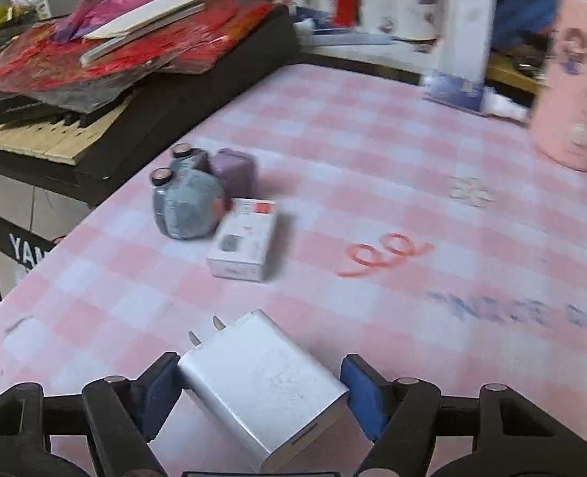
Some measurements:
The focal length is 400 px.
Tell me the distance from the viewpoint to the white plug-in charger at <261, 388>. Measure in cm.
Around 11.4 centimetres.
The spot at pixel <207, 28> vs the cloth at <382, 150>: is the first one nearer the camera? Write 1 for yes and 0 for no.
0
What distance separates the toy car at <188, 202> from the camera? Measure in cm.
It's 22.5 centimetres away.
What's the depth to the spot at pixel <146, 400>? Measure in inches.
About 3.8 inches.
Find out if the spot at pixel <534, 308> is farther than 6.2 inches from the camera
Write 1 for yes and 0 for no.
1
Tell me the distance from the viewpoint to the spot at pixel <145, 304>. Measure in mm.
It's roughly 213 millimetres from the lens.
